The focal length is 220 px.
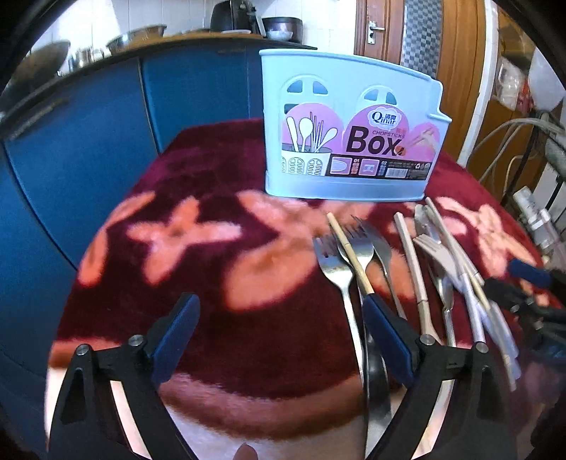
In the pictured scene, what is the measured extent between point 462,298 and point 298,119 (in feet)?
0.635

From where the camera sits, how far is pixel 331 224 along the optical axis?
174 millimetres

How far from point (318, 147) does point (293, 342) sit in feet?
0.493

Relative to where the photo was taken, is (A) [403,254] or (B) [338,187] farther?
(B) [338,187]

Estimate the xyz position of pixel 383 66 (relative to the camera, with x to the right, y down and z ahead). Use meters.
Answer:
(0.078, -0.130, 0.115)

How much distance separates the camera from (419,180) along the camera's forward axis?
0.659 feet

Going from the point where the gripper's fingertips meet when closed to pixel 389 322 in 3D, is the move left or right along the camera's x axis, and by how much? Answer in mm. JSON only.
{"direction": "right", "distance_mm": 46}

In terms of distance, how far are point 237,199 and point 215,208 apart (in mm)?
23

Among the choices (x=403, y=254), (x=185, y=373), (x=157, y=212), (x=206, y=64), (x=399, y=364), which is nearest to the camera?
(x=399, y=364)

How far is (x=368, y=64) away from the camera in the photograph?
4.57 inches

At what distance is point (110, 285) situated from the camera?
0.121m

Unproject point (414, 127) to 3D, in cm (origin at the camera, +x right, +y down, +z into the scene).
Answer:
(12.0, -9.9, 15.3)

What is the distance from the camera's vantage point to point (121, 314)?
108mm

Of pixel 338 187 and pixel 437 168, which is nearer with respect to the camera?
pixel 338 187

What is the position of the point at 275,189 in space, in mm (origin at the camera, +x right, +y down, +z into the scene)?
(-7, -46, 212)

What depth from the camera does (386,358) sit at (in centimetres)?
7.6

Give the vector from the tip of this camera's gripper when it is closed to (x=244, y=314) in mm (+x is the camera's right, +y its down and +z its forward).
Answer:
(-22, 11, -10)

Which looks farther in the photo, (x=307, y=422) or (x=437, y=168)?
(x=437, y=168)

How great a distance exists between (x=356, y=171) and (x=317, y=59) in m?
0.108

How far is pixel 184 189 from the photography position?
0.717 ft

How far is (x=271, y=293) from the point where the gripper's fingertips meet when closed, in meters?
0.006

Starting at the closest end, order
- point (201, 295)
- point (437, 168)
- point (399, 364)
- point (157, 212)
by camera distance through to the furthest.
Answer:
point (399, 364)
point (201, 295)
point (157, 212)
point (437, 168)

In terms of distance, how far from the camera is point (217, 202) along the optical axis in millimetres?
199

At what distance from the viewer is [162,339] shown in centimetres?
6.8

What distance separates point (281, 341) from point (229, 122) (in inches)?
16.57

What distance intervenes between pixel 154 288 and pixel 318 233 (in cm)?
12.9

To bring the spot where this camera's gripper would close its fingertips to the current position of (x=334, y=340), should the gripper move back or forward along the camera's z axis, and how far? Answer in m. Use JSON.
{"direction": "back", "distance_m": 0.021}
